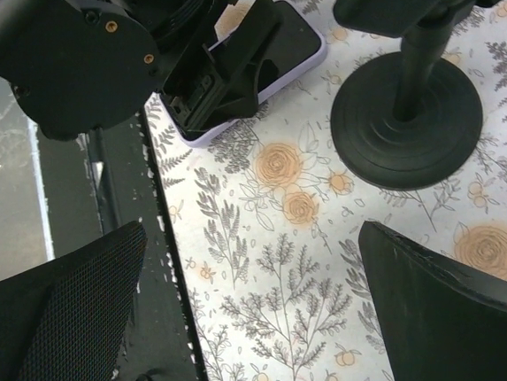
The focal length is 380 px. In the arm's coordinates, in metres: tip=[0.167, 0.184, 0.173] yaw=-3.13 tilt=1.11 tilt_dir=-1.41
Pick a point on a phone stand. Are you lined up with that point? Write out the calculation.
Phone stand: pixel (406, 121)
Where the gripper would land if lowered straight down: (313, 250)
Gap right in the picture ≈ 0.076 m
Gap up in the picture ≈ 0.093 m
Picture right, in the arm's axes = (cos(yaw), sin(yaw)) = (cos(-3.13), sin(-3.13)) = (-1.000, -0.012)
Picture up, in the arm's axes = (-sin(yaw), cos(yaw)) = (0.012, -1.000)
Move = gap right * picture right + gap up * picture up = 0.076 * (-1.000, -0.012) + 0.093 * (0.012, -1.000) = (-0.075, -0.094) m
New position = tip + move = (0.167, 0.184) + (-0.075, -0.094) = (0.092, 0.090) m
Distance to move = sqrt((-0.075)^2 + (-0.094)^2) = 0.120 m
Lined up (within 0.02 m)? 0.120 >= 0.02, so no
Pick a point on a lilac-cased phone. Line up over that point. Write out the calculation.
Lilac-cased phone: pixel (312, 62)
Where the gripper would land if lowered straight down: (313, 250)
Gap right in the picture ≈ 0.007 m
Gap up in the picture ≈ 0.156 m
Picture right, in the arm's axes = (cos(yaw), sin(yaw)) = (cos(-3.13), sin(-3.13)) = (-1.000, -0.012)
Picture up, in the arm's axes = (-sin(yaw), cos(yaw)) = (0.012, -1.000)
Move = gap right * picture right + gap up * picture up = 0.007 * (-1.000, -0.012) + 0.156 * (0.012, -1.000) = (-0.005, -0.156) m
New position = tip + move = (0.167, 0.184) + (-0.005, -0.156) = (0.162, 0.028) m
Distance to move = sqrt((-0.005)^2 + (-0.156)^2) = 0.156 m
Lined up before the move (within 0.02 m)? 0.156 >= 0.02, so no
